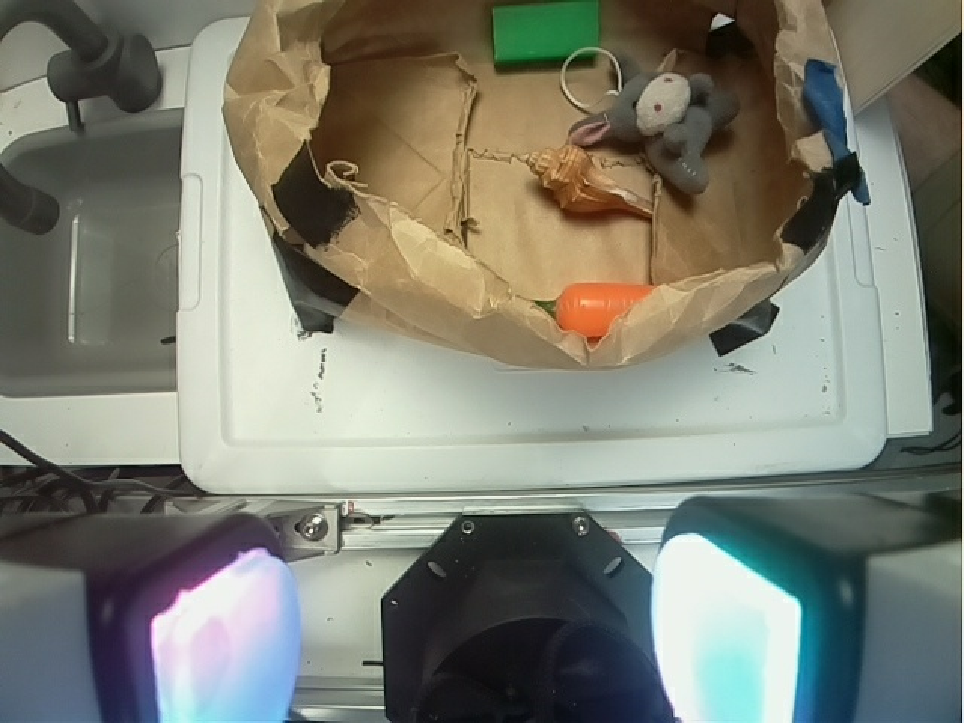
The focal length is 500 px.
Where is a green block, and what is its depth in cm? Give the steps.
Location: (539, 30)
Opposite edges: (492, 36), (598, 28)
Size in pixels = √((598 − 492)² + (36 − 28)²) = 106 px
Real size ≈ 6.0 cm
Depth = focal length × real size ÷ size in pixels = 500 × 6.0 ÷ 106 = 28.3 cm
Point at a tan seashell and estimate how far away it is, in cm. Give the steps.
Location: (567, 172)
Opposite edges: (571, 209), (601, 172)
Size in pixels = √((601 − 571)² + (209 − 172)²) = 48 px
Real size ≈ 2.5 cm
Depth = focal length × real size ÷ size in pixels = 500 × 2.5 ÷ 48 = 26.0 cm
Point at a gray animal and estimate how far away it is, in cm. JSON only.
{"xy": [665, 112], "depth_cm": 23.8}
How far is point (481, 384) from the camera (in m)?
0.277
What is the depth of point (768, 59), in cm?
23.3
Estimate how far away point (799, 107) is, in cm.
18.6
